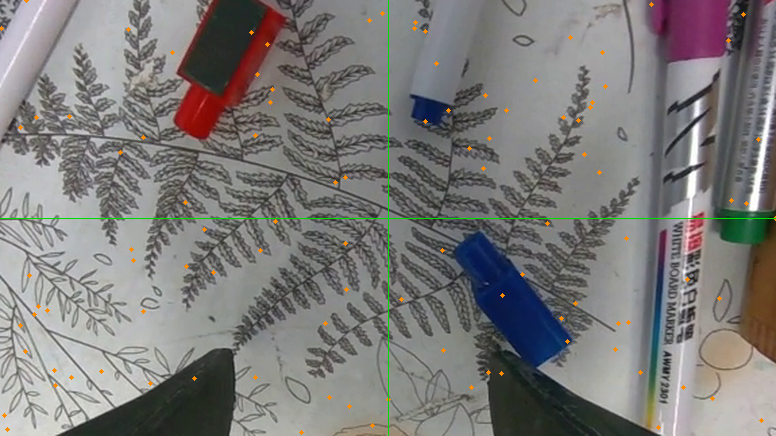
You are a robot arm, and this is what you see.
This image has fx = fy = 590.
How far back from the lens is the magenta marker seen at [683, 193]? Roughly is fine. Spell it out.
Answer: One hundred twenty-seven millimetres.
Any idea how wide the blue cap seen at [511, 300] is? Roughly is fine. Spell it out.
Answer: Thirteen millimetres.
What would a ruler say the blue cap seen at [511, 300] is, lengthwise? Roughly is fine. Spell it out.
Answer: Thirty-six millimetres.
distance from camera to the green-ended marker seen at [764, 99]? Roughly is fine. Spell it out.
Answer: One hundred twenty millimetres.
